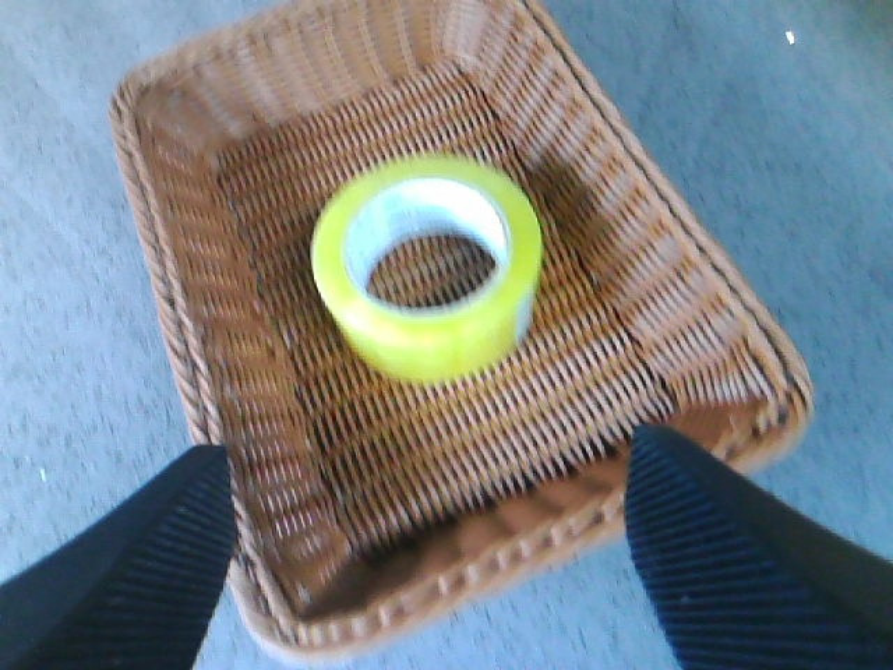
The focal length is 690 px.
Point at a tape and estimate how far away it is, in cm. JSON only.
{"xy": [410, 198], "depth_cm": 34.4}
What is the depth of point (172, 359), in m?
0.305
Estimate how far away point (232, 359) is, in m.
0.321
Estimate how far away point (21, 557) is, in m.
0.336
